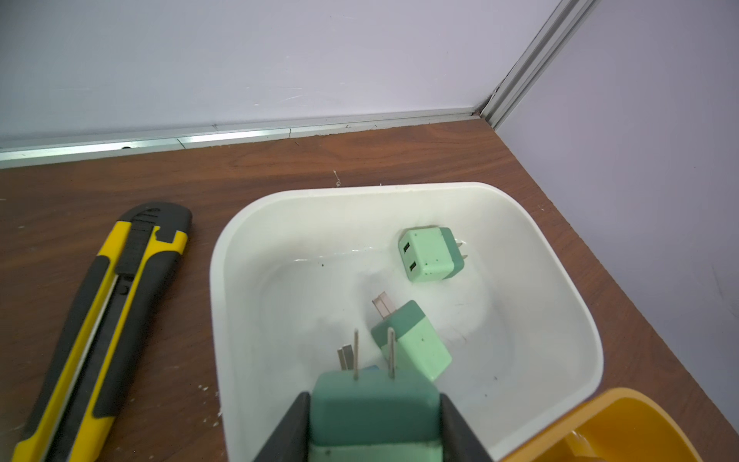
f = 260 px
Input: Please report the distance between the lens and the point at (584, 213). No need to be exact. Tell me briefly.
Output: Its depth is about 395 millimetres.
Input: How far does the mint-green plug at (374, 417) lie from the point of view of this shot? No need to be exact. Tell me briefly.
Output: I'd say 73 millimetres.
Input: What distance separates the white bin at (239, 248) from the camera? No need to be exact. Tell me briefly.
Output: It's roughly 144 millimetres from the lens.
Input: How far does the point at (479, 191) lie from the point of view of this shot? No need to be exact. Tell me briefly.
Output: The camera is 220 millimetres from the point at (479, 191).
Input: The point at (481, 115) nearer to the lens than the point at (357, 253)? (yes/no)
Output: no
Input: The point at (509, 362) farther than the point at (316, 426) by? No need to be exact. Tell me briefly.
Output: Something like 153 millimetres.
